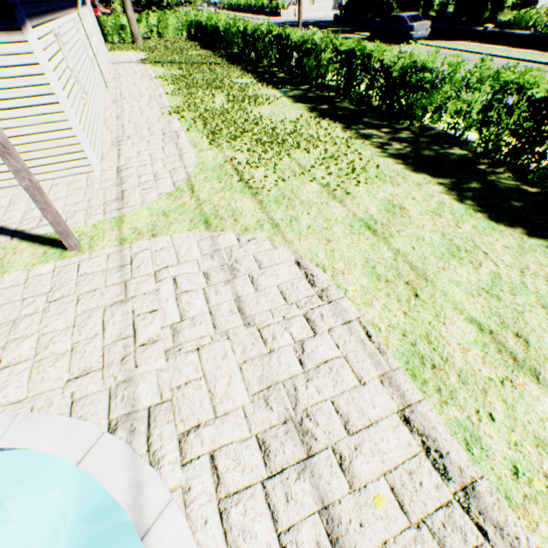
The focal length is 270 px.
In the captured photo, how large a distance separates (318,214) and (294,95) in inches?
346

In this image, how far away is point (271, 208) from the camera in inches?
218

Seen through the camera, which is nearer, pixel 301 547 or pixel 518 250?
pixel 301 547

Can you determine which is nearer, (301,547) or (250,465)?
(301,547)

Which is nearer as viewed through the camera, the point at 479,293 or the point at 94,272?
the point at 479,293

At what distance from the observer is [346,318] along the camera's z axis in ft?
12.0

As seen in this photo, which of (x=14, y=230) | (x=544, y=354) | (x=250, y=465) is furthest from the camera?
(x=14, y=230)

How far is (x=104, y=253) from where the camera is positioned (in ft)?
15.4

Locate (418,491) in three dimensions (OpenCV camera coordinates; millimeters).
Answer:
(1251, 1881, 2375)

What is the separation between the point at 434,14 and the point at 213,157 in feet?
96.7

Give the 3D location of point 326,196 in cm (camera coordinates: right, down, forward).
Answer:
(112, -164, 580)

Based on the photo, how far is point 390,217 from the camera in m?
5.21

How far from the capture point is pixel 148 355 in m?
3.34

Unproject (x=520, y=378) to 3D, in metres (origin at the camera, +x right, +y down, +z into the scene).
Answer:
(2.73, 1.15, 3.04)

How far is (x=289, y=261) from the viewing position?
14.5 ft

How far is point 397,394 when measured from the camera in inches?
116

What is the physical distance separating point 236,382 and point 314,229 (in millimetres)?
3052

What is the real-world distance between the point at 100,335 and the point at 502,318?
5.24m

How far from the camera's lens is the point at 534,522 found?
222cm

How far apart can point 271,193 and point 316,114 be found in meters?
5.59

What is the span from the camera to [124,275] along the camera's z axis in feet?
14.2

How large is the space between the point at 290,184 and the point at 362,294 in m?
3.37

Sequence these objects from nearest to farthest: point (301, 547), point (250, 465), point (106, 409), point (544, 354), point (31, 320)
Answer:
point (301, 547)
point (250, 465)
point (106, 409)
point (544, 354)
point (31, 320)
